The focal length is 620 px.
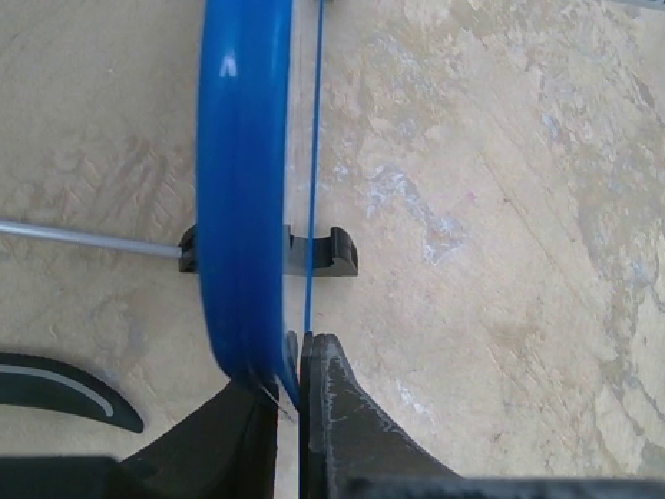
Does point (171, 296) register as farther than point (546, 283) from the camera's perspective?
No

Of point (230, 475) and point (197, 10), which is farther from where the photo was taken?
point (197, 10)

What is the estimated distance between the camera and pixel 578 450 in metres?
0.302

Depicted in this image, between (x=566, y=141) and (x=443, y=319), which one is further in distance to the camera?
(x=566, y=141)

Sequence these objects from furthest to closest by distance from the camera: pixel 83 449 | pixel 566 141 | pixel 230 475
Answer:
pixel 566 141
pixel 83 449
pixel 230 475

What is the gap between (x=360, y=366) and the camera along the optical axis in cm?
26.8

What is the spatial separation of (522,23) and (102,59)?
25.0cm

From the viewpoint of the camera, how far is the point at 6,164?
233 mm

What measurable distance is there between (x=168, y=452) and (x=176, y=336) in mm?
164

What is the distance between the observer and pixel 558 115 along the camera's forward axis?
0.365 metres

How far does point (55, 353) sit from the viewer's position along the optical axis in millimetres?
222

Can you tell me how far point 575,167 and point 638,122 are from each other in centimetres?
7.4

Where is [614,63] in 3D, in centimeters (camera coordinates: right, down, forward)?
(18.6, -12.2, 40.2)

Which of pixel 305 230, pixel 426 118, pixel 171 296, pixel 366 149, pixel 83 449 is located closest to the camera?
pixel 83 449

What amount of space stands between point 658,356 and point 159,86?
299 millimetres

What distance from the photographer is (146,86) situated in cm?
26.5

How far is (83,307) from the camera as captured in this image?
0.230m

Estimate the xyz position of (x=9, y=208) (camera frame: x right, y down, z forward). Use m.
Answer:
(-0.121, -0.015, 0.229)

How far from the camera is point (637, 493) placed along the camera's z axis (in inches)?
1.35

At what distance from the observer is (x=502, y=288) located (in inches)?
12.27

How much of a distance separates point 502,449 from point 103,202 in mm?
207

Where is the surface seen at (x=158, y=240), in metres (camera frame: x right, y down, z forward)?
(-0.070, -0.004, 0.249)

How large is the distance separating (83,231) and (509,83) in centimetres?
24.8
